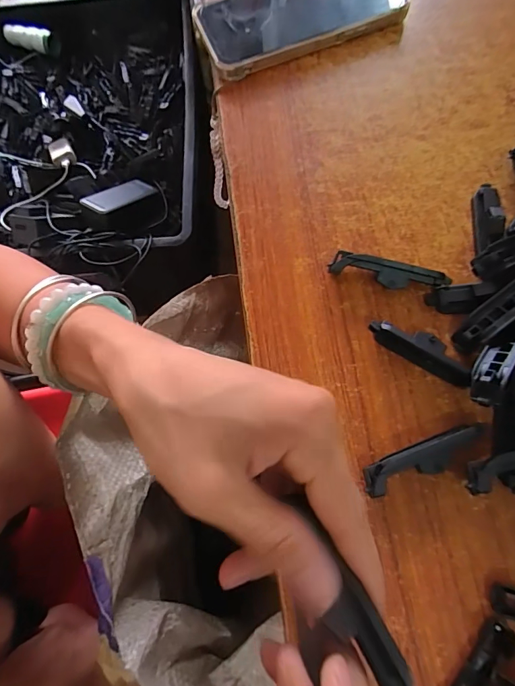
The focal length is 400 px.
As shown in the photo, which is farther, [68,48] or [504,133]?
[68,48]

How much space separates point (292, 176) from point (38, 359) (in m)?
0.212

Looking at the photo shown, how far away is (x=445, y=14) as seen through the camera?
1.148 feet

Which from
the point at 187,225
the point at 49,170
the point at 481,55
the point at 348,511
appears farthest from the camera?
the point at 49,170

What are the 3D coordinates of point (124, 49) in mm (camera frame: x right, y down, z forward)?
(-269, -594, 807)

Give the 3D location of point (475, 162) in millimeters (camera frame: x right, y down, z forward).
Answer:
(161, -134, 295)

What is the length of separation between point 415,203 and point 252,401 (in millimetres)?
225

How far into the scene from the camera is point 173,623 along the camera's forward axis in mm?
301

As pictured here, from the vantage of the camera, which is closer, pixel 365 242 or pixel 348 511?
pixel 348 511

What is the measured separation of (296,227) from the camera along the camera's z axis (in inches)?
11.19

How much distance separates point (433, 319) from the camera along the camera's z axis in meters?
0.259

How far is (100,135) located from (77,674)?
31.25 inches

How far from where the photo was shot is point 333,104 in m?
0.316

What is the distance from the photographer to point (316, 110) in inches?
12.38

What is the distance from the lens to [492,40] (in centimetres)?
33.4

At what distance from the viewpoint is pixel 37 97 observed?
78.3 cm

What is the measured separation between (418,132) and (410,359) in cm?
18.2

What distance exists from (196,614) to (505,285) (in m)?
0.333

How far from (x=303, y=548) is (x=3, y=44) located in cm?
108.5

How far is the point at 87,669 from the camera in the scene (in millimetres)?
319

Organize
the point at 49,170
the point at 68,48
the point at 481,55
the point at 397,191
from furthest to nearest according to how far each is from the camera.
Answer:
the point at 68,48 → the point at 49,170 → the point at 481,55 → the point at 397,191

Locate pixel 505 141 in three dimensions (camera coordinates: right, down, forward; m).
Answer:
(0.186, -0.151, 0.299)

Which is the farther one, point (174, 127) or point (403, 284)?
point (174, 127)
